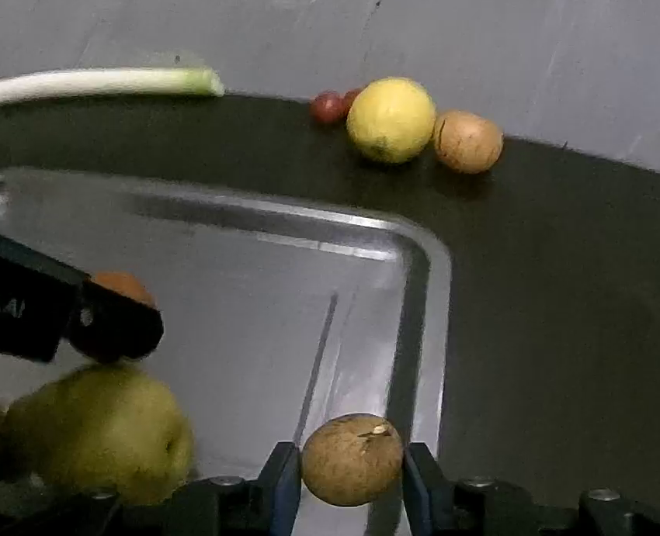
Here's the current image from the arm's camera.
Is it more than 20 centimeters from the camera to point column 280, row 189? Answer in JSON. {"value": true}
Please report the distance between the lens and point column 156, row 140. (in cm) Answer in JSON. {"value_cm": 38.7}
How far from the camera would you say point column 405, row 297 is, in cm? Answer in JSON. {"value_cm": 27.9}
how far away is point column 390, row 514 from the camera in this shot
(in cm) Answer in JSON. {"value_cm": 19.5}
What is the distance between the camera and point column 514, row 327, in cm? Answer in JSON. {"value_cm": 27.2}
